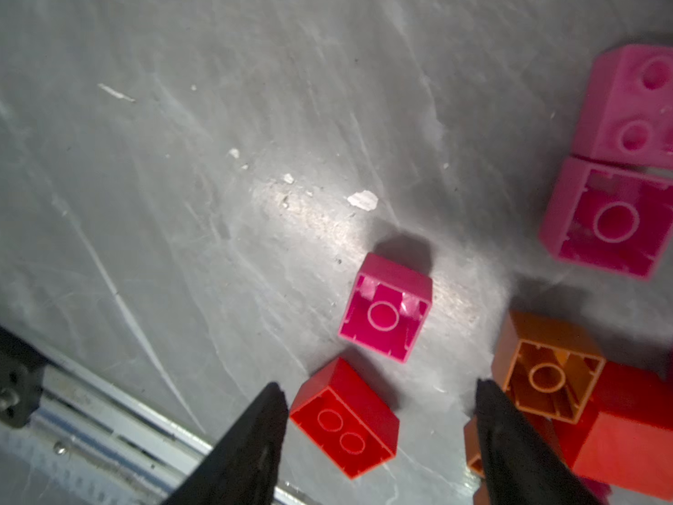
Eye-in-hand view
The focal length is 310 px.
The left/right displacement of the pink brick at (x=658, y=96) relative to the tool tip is 3.2 inches to the right.
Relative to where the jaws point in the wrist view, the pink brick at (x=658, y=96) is 3.1 inches up.
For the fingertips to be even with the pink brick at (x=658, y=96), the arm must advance 1.5 inches.
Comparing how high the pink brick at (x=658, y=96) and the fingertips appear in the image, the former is higher.
